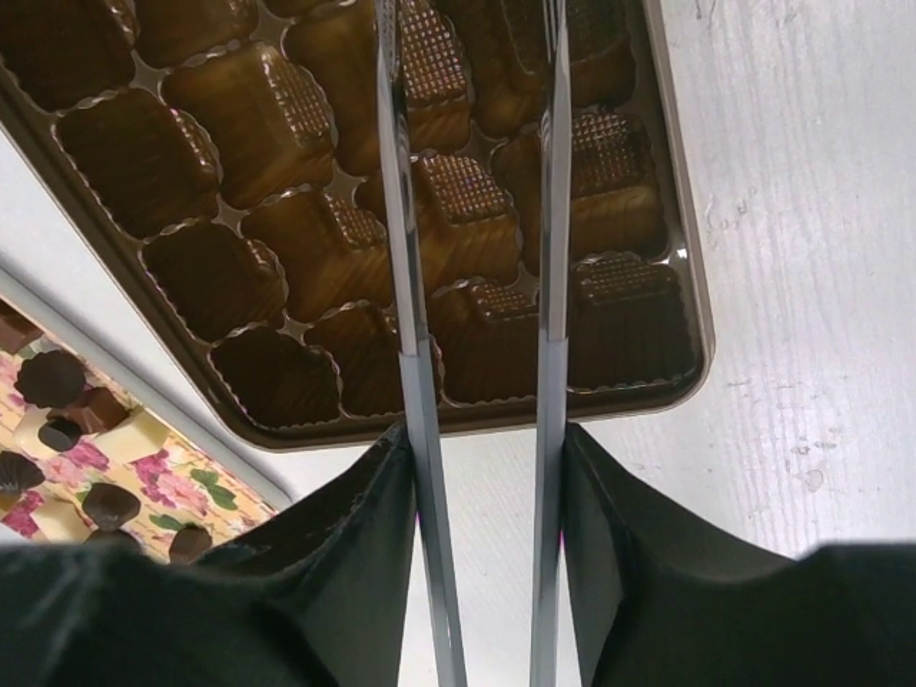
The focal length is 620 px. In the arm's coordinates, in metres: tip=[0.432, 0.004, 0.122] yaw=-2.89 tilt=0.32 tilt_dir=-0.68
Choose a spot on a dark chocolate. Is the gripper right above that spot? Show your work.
Dark chocolate: pixel (49, 385)
Where the gripper would land: (544, 240)
Gap right in the image ≈ -0.244 m
Gap up in the image ≈ -0.091 m
Image right, in the arm's axes = (cos(yaw), sin(yaw)) = (cos(-2.89), sin(-2.89)) = (-0.969, -0.249)
Image up, in the arm's axes = (-sin(yaw), cos(yaw)) = (0.249, -0.969)
Move = gap right × image right + gap up × image up = -0.244 × (-0.969, -0.249) + (-0.091) × (0.249, -0.969) = (0.214, 0.149) m
Goal = tip + move = (0.432, 0.004) + (0.214, 0.149) = (0.646, 0.153) m
Length of the move = √(0.214² + 0.149²) = 0.261 m
Lined up (within 0.02 m)? 0.261 ≥ 0.02, so no
